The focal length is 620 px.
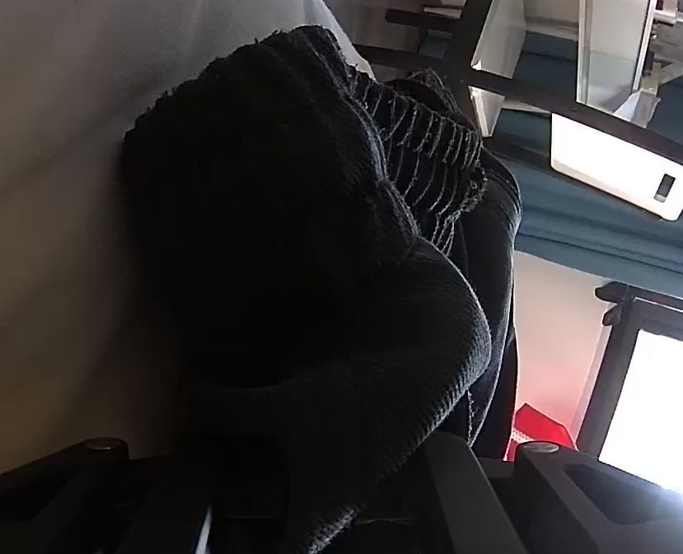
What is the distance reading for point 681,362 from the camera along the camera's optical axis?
187.3 centimetres

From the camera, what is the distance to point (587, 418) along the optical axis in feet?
6.163

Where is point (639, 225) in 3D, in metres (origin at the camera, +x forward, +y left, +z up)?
(1.783, -0.944, 0.158)

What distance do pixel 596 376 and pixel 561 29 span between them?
3.796ft

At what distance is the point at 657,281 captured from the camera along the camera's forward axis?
1751 mm

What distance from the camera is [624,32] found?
46.70 inches

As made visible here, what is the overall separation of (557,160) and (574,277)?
1.786 ft

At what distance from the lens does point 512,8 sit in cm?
150.2

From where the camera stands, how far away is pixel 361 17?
66.46 inches

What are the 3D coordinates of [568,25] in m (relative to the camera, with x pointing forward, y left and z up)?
(1.845, -0.769, 0.836)

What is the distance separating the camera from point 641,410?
1893 mm

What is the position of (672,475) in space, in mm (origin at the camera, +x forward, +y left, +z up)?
(1815, -1136, -685)

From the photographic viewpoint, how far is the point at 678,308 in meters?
1.862

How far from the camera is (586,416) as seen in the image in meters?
1.875
